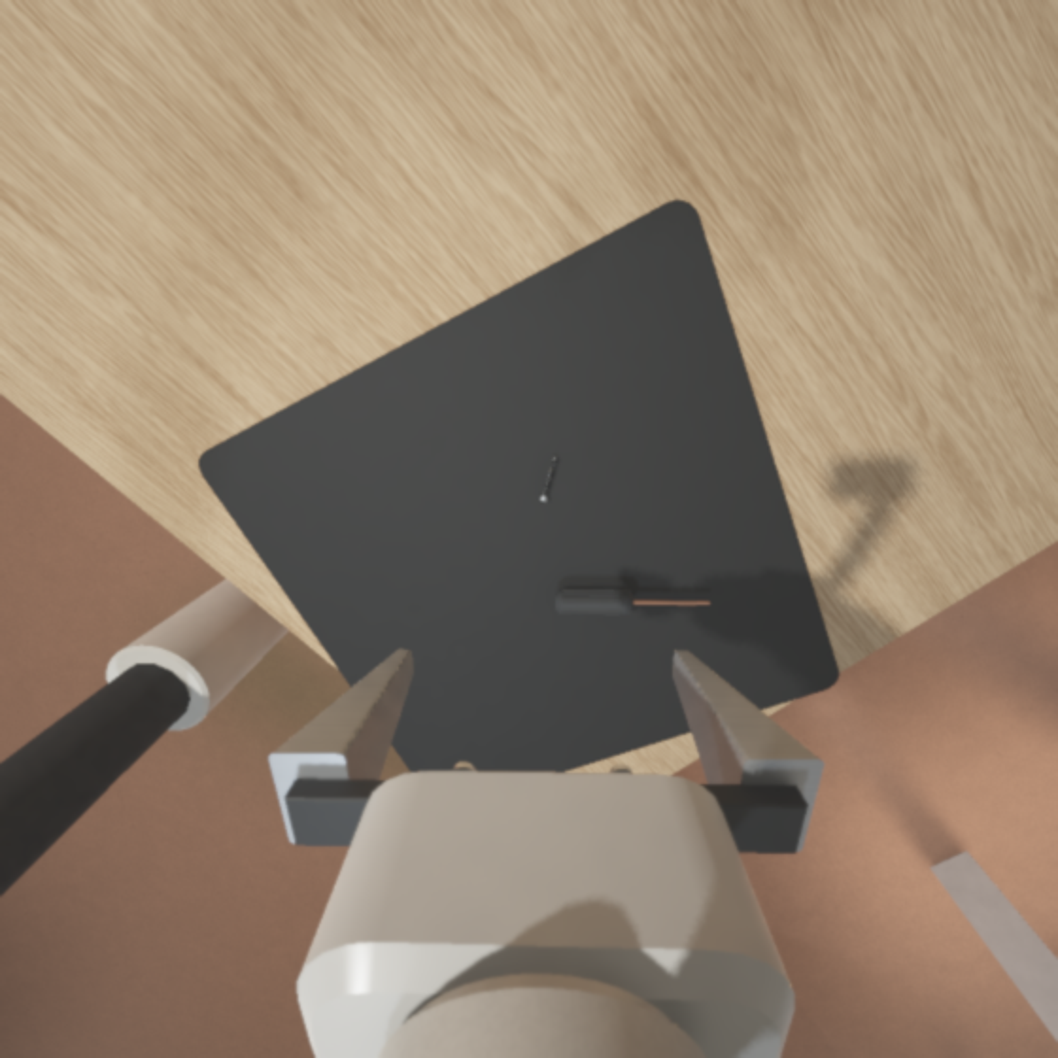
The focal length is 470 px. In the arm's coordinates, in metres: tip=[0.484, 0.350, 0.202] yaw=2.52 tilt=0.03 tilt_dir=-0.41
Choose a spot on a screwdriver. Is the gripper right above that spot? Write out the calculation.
Screwdriver: pixel (603, 601)
Where the gripper would land: (548, 498)
Offset right in the image ≈ 0.042 m
Offset up in the image ≈ -0.076 m
Image right, in the arm's axes = (cos(yaw), sin(yaw)) = (cos(2.52), sin(2.52)) = (-0.813, 0.582)
Image up, in the arm's axes = (-sin(yaw), cos(yaw)) = (-0.582, -0.813)
Move = offset right × image right + offset up × image up = 0.042 × (-0.813, 0.582) + (-0.076) × (-0.582, -0.813) = (0.010, 0.086) m
Goal = tip + move = (0.484, 0.350) + (0.010, 0.086) = (0.494, 0.436) m
Distance to move = √(0.010² + 0.086²) = 0.087 m
Lined up (within 0.02 m)? 0.087 ≥ 0.02, so no
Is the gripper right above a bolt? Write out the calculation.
Bolt: pixel (548, 480)
Where the gripper would land: (548, 498)
Offset right in the image ≈ 0.000 m
Offset up in the image ≈ 0.015 m
Image right, in the arm's axes = (cos(yaw), sin(yaw)) = (cos(2.52), sin(2.52)) = (-0.813, 0.582)
Image up, in the arm's axes = (-sin(yaw), cos(yaw)) = (-0.582, -0.813)
Move = offset right × image right + offset up × image up = 0.000 × (-0.813, 0.582) + 0.015 × (-0.582, -0.813) = (-0.009, -0.012) m
Goal = tip + move = (0.484, 0.350) + (-0.009, -0.012) = (0.475, 0.338) m
Distance to move = √((-0.009)² + (-0.012)²) = 0.015 m
Lined up (within 0.02 m)? 0.015 < 0.02, so yes
